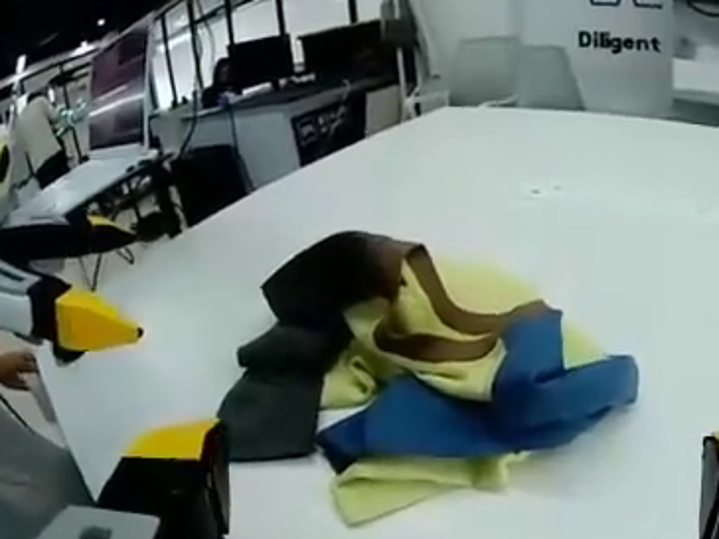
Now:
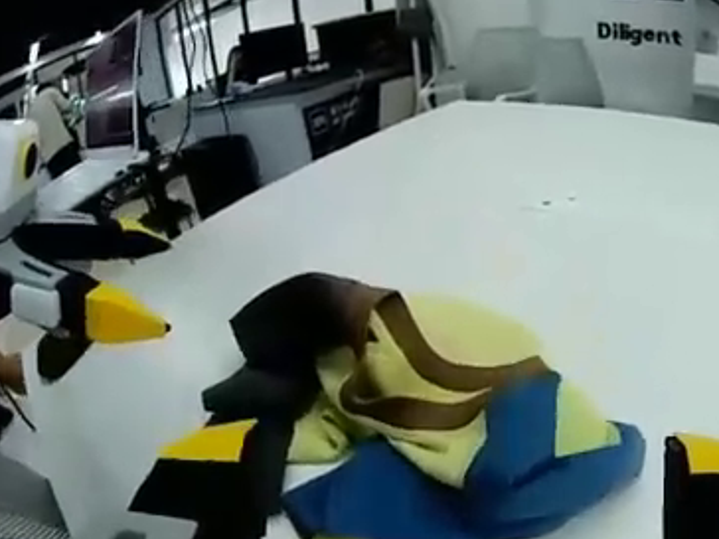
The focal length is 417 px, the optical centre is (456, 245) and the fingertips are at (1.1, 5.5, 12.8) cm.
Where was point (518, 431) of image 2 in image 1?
[531, 352]
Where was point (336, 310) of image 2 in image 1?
[372, 262]
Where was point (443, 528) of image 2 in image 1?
[473, 436]
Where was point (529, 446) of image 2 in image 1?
[542, 362]
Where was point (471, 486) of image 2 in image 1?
[496, 397]
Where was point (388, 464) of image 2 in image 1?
[417, 394]
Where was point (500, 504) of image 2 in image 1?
[522, 411]
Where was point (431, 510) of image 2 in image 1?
[461, 422]
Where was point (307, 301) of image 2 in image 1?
[345, 255]
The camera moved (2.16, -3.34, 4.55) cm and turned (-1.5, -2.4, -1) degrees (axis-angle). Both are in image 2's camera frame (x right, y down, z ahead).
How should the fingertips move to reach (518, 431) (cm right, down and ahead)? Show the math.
Same point in image 1: (531, 352)
Lens distortion: too large to triangulate
Depth ≈ 17.2 cm
Right of the camera ≈ 2.7 cm
Down from the camera ≈ 8.3 cm
From the fingertips = (right, down, depth) - fingertips = (2.7, 8.3, 17.2) - (1.1, 5.5, 12.8) = (1.6, 2.8, 4.4) cm
If I closed now, would that point be between the fingertips? no
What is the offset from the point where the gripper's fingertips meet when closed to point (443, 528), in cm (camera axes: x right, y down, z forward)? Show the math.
Same point in image 1: (473, 436)
Lens distortion: too large to triangulate
Depth ≈ 16.3 cm
Right of the camera ≈ -0.6 cm
Down from the camera ≈ 13.2 cm
From the fingertips = (right, down, depth) - fingertips = (-0.6, 13.2, 16.3) - (1.1, 5.5, 12.8) = (-1.7, 7.7, 3.5) cm
If I closed now, would that point be between the fingertips? no
